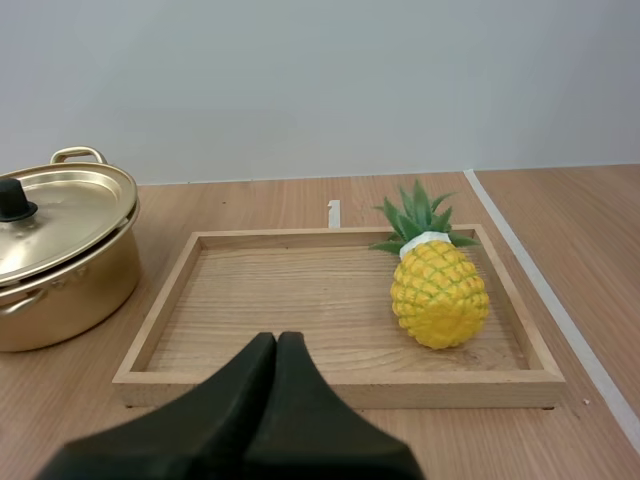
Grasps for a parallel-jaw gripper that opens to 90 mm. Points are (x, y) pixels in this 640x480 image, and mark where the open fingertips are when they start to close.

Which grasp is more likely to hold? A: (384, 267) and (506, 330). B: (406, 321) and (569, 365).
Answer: A

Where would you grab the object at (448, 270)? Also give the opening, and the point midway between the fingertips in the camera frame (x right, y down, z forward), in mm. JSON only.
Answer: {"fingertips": [[374, 286], [505, 309]], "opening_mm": 82, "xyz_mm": [74, 35, 251]}

